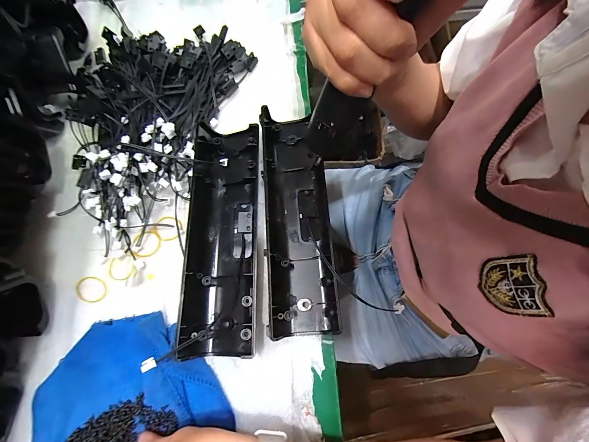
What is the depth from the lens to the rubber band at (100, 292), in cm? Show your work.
Edge pixels: (75, 289), (107, 289)
Physical size parallel to the image plane ≈ 3.4 cm
Size in pixels = 107 − 75 = 32 px
Focal length ≈ 270 px
Distance from the camera = focal length × physical size / size in pixels = 270 × 3.4 / 32 = 28.7 cm
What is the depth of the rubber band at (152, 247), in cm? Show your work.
Edge pixels: (156, 230), (136, 258)
Physical size parallel to the image plane ≈ 3.8 cm
Size in pixels = √((156 − 136)² + (258 − 230)²) = 34 px
Distance from the camera = focal length × physical size / size in pixels = 270 × 3.8 / 34 = 30.2 cm
